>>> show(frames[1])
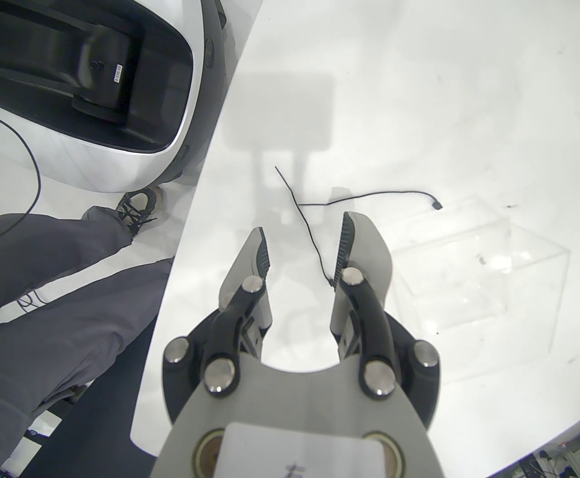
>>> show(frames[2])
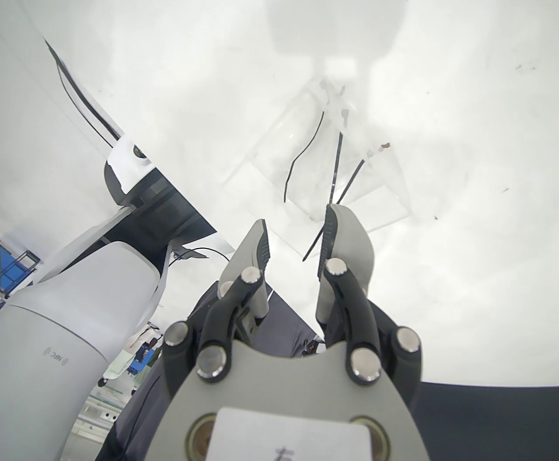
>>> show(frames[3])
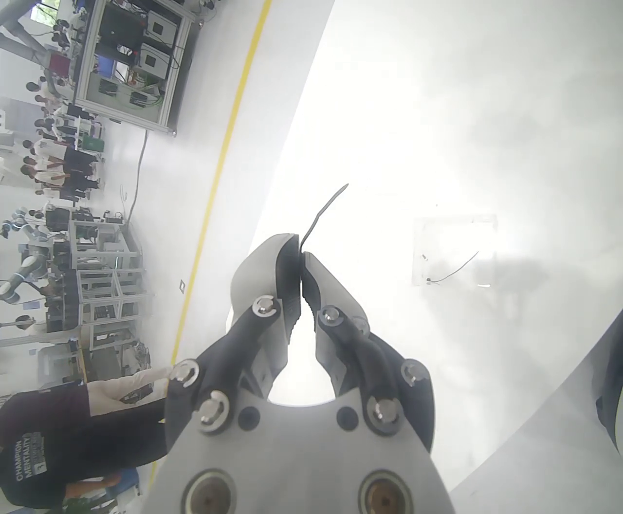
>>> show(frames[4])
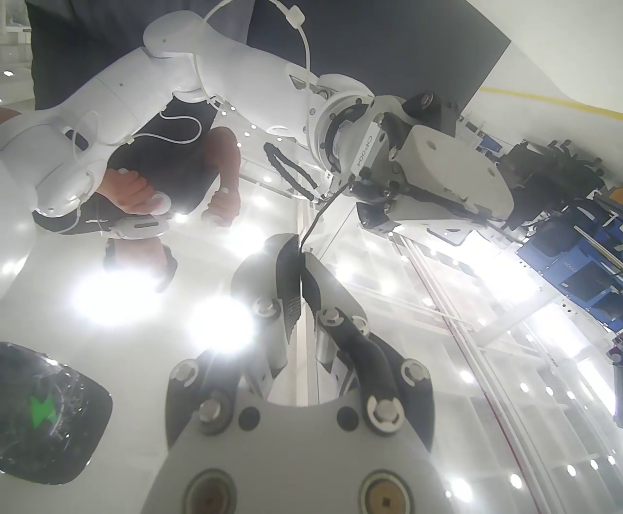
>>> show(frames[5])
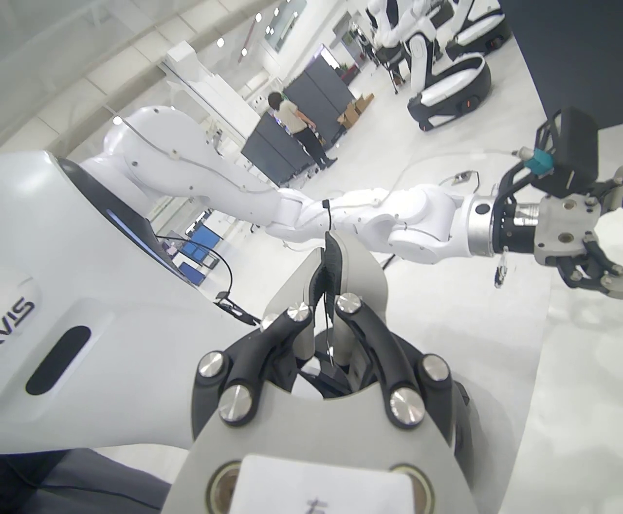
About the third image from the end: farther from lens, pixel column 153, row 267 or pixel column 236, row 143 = pixel column 153, row 267
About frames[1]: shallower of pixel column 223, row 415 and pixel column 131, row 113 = pixel column 223, row 415
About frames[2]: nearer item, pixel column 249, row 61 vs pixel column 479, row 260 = pixel column 249, row 61
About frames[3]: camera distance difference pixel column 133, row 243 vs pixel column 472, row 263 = 137.3in
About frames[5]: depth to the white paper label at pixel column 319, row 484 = 1.8in
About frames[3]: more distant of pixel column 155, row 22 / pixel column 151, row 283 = pixel column 151, row 283
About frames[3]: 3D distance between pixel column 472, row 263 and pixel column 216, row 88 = 99.8in
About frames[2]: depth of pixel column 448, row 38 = 3.9in
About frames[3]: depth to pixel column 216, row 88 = 80.9in
